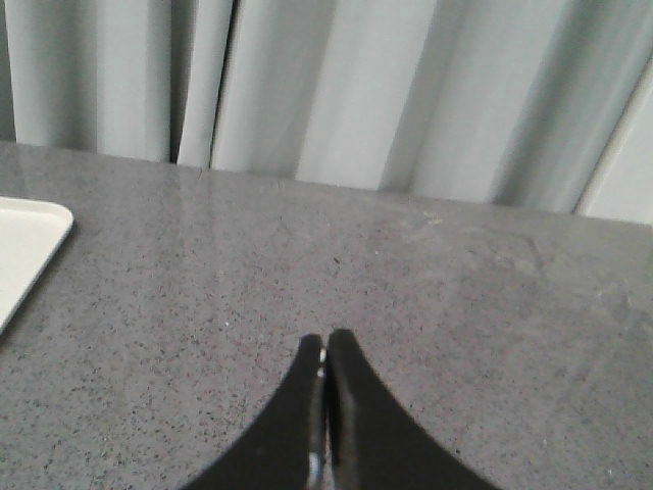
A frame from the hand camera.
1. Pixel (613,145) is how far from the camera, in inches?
About 27.6in.
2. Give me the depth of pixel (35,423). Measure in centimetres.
It's 31.6cm away.
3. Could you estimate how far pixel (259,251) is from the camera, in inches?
Close to 20.5in.
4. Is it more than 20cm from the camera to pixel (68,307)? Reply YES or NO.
YES
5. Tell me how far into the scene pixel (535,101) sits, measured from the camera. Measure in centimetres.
That's 65.8cm.
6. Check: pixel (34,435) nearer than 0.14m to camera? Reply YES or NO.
NO
